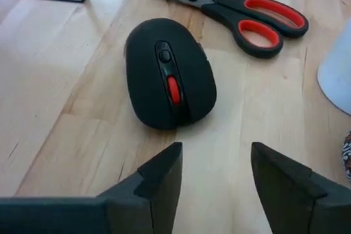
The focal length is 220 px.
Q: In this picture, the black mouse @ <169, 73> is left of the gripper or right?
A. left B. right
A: A.
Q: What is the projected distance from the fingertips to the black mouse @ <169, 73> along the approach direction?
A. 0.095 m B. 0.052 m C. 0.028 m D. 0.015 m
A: B.
